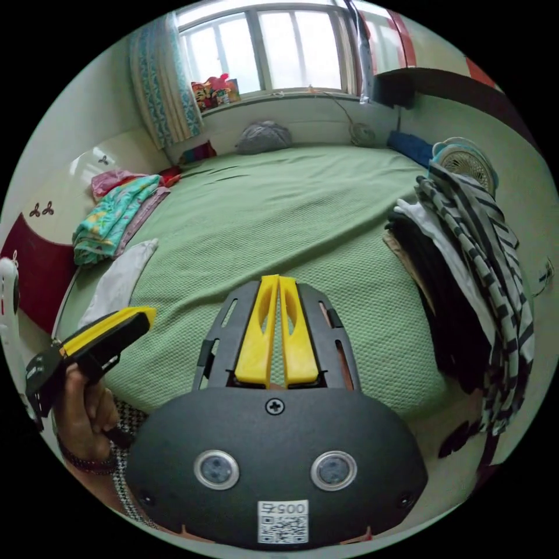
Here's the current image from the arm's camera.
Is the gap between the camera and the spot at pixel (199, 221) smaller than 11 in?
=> No
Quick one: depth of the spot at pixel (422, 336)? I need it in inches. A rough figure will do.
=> Around 7 in
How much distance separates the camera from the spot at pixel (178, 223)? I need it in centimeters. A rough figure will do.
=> Around 45 cm
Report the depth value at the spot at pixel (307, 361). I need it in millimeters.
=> Around 65 mm
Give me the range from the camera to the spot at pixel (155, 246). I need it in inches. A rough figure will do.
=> Around 15 in
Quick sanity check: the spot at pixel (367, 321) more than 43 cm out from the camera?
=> No
